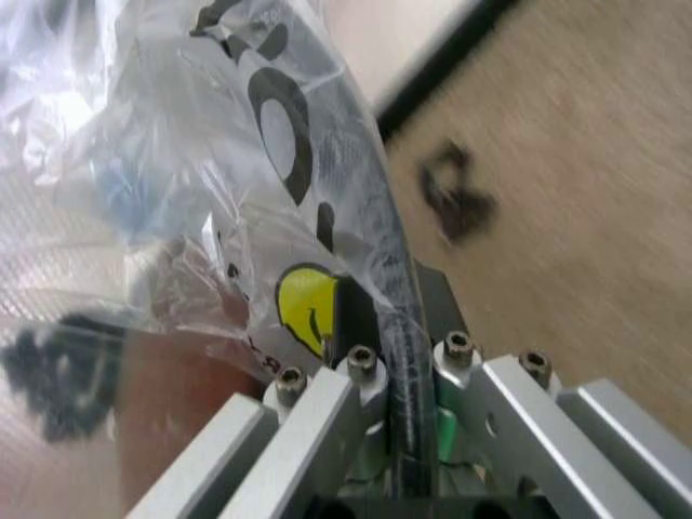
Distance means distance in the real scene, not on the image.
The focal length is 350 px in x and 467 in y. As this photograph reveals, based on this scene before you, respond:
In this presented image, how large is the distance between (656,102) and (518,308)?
17.8cm

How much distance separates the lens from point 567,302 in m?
0.31

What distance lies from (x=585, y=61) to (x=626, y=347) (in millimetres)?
218

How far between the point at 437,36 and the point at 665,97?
210 millimetres

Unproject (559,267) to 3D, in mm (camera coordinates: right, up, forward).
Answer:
(199, -4, 319)

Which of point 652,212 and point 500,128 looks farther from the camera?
point 500,128

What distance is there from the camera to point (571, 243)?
0.32 m

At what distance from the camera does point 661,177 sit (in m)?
0.29

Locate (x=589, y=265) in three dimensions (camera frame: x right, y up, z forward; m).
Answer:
(0.217, -0.003, 0.305)

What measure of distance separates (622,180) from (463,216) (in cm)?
14.1

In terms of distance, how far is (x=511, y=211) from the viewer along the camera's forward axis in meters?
0.36

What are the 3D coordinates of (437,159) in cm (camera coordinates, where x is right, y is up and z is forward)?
(11.5, 9.2, 42.5)

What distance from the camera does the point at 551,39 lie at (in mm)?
380

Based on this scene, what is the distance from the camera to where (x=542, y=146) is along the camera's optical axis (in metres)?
0.36

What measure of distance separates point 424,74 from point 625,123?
19.8 cm

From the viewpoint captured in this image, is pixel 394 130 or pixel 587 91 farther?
pixel 394 130

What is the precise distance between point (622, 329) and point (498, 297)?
0.320 ft

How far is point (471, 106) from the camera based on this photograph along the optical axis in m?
0.41

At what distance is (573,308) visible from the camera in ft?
1.00

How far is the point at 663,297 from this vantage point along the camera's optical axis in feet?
0.89

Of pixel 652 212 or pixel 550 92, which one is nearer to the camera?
pixel 652 212
